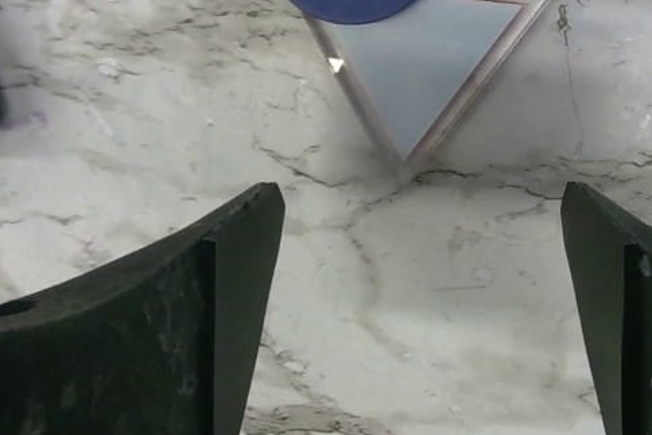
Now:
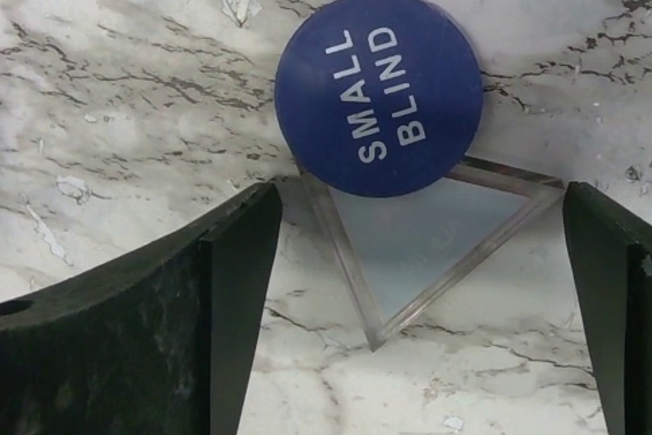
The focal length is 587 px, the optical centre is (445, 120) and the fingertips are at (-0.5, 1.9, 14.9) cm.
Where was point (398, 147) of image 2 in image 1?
out of view
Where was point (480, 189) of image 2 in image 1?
[467, 2]
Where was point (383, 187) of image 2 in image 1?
[369, 12]
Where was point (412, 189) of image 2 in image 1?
[397, 9]
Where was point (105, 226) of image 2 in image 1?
[142, 102]
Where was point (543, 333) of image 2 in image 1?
[554, 167]
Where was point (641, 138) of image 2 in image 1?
out of view
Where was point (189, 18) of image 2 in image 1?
out of view
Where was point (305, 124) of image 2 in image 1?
out of view
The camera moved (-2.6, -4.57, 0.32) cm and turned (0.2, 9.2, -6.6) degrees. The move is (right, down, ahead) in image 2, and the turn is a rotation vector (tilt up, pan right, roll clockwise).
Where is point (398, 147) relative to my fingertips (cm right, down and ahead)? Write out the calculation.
Same point in image 1: out of view, so can't triangulate
Estimated depth ≈ 14.0 cm
Right of the camera = (x - centre x) · depth / focal length = (398 - 445) · 14.0 / 587 = -1.1 cm
Down from the camera = (y - centre y) · depth / focal length = (147 - 120) · 14.0 / 587 = 0.6 cm
Offset = (right, down, depth) - fingertips = (-1.1, 0.6, 14.0) - (-0.5, 1.9, 14.9) = (-0.6, -1.3, -0.9) cm
Would closing now pinch that exact spot? maybe
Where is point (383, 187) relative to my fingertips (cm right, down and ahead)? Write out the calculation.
Same point in image 1: (369, 12)
Lens distortion: small
Corrected for the turn = (369, 12) rotated by (-0.2, -9.2, 6.6) degrees = (284, -3)
Disparity in y = -3 - 187 = -190 px
Pixels from centre = -3 - 120 = -123 px
Depth = (focal length · move down - pixels from centre · move ahead) / disparity = (587 · (-4.57) - (-123) · 0.32) / (-190) = (-2682.59 - (-39.36)) / (-190) = -2643.23 / (-190) = 13.9 cm
Right of the camera = (x - centre x) · depth / focal length = (383 - 445) · 13.9 / 587 = -1.5 cm
Down from the camera = (y - centre y) · depth / focal length = (187 - 120) · 13.9 / 587 = 1.6 cm
Offset = (right, down, depth) - fingertips = (-1.5, 1.6, 13.9) - (-0.5, 1.9, 14.9) = (-1.0, -0.3, -1.0) cm
Would closing now pinch that exact spot? yes
